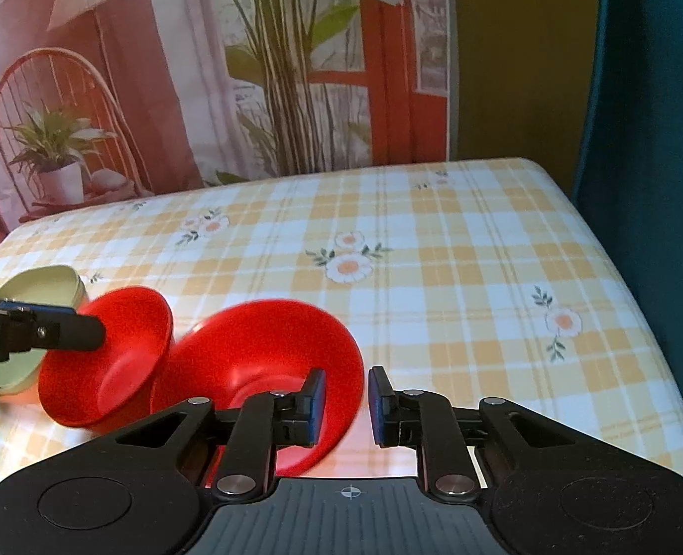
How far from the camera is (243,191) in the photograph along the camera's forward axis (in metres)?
0.465

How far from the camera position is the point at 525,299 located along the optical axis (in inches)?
10.40

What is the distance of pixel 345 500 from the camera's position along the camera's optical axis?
53 mm

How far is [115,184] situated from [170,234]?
32.8cm

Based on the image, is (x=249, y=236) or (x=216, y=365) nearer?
(x=216, y=365)

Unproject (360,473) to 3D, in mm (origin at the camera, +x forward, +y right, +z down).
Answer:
(188, 10, 109)

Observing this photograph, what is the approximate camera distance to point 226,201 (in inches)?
17.58

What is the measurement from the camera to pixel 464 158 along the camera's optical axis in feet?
1.644

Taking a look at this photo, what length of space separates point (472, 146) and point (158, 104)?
1.594 feet

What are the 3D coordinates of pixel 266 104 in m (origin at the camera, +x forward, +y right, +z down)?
(0.483, -0.108, -0.246)

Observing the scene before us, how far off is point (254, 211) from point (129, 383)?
0.795 feet

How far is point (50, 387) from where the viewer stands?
19.7 cm

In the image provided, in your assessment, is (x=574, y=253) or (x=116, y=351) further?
(x=574, y=253)

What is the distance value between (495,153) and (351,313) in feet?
1.252

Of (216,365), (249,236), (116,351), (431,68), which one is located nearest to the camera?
(216,365)

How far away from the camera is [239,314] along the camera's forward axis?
223 millimetres

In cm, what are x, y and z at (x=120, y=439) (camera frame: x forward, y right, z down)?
(6.4, -4.7, 3.4)

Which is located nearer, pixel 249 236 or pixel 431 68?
pixel 249 236

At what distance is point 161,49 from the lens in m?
0.426

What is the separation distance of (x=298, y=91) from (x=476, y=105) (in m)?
0.247

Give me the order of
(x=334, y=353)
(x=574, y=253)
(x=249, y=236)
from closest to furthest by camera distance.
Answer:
1. (x=334, y=353)
2. (x=574, y=253)
3. (x=249, y=236)

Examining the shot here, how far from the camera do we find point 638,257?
9.89 inches

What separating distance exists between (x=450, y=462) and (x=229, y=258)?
12.83 inches
